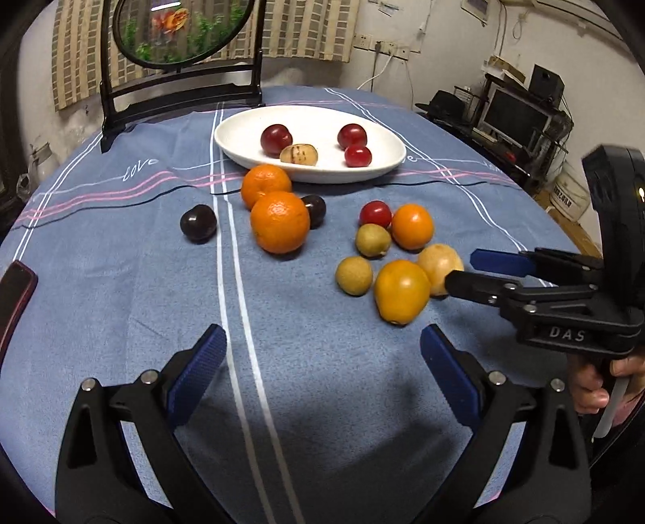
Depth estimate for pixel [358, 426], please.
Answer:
Roughly 107 millimeters.
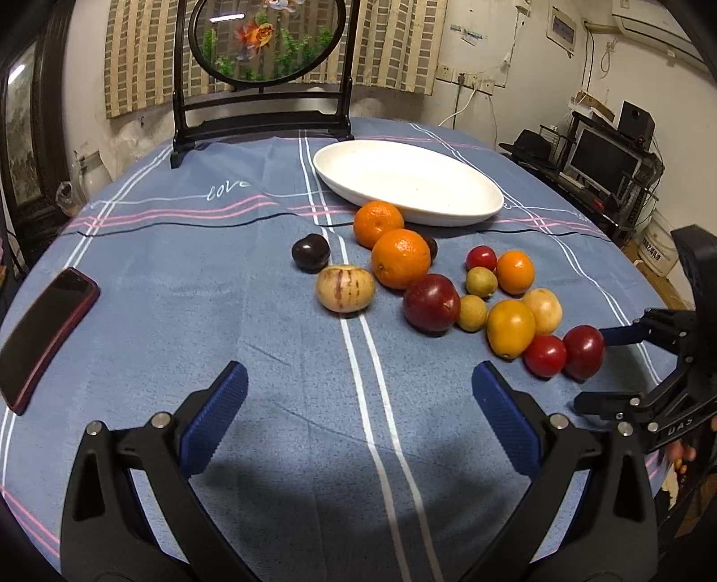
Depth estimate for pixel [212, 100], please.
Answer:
Roughly 385 millimeters.
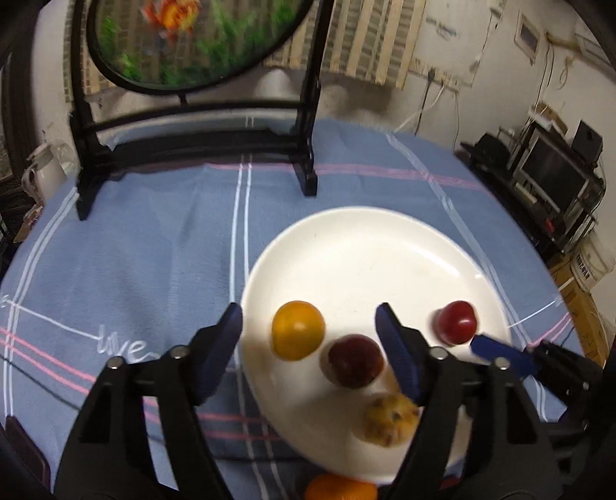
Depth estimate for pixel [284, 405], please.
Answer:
Roughly 123 millimeters.
